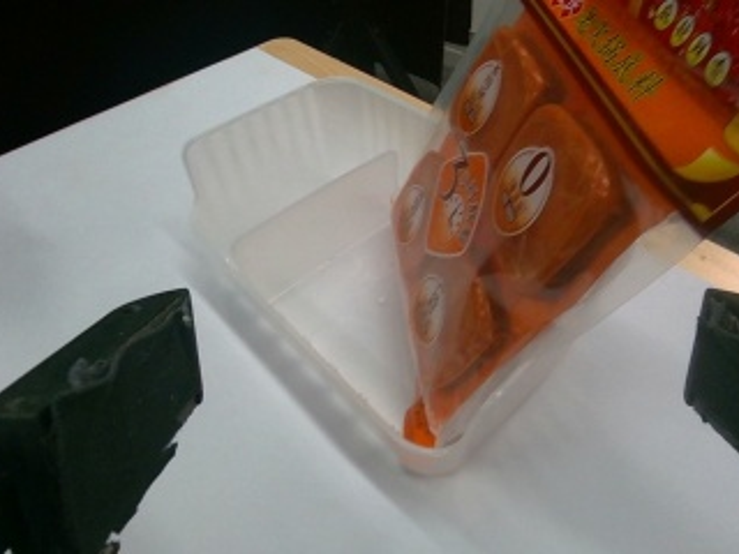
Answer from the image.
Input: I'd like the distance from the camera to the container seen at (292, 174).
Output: 36.7 cm
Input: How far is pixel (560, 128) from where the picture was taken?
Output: 18.0 cm
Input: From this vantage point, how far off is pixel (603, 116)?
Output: 16.4 cm
